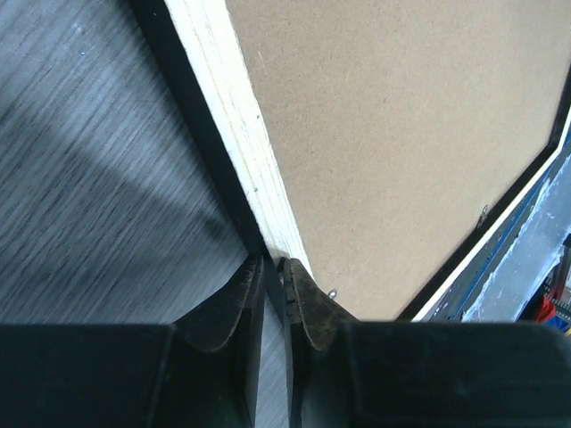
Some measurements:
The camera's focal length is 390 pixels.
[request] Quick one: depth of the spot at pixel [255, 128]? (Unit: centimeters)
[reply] About 11.2 cm.
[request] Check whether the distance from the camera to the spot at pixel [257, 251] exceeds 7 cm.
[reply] Yes.
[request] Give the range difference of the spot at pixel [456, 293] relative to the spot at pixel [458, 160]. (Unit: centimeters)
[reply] The gap is 16.4 cm.
